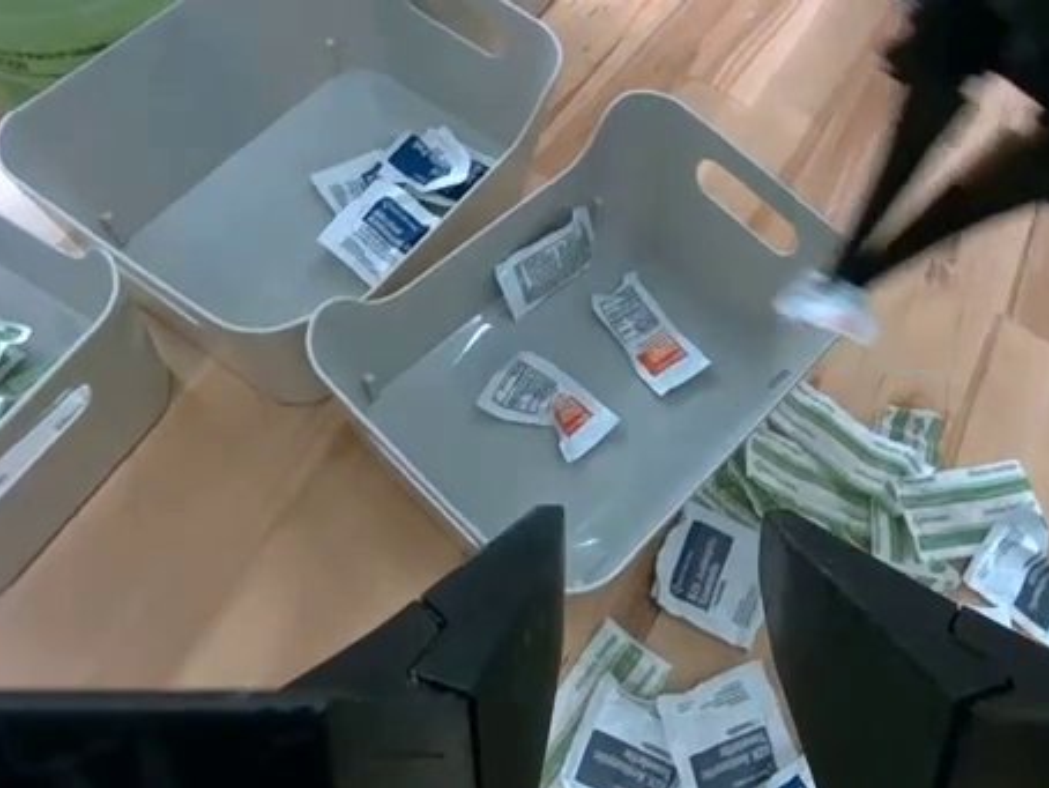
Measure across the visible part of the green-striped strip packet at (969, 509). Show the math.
Physical size ≈ 3.7 cm
Edges: (960, 469), (977, 546)
Size in pixels = √((977 - 960)² + (546 - 469)²) = 79 px
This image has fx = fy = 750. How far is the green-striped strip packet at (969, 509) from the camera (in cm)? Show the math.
Depth = focal length × physical size / size in pixels = 750 × 3.7 / 79 = 35.1 cm
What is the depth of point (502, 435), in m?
0.33
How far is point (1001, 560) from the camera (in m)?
0.35
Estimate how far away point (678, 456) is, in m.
0.34
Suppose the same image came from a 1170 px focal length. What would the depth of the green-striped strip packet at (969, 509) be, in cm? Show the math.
Depth = focal length × physical size / size in pixels = 1170 × 3.7 / 79 = 54.8 cm
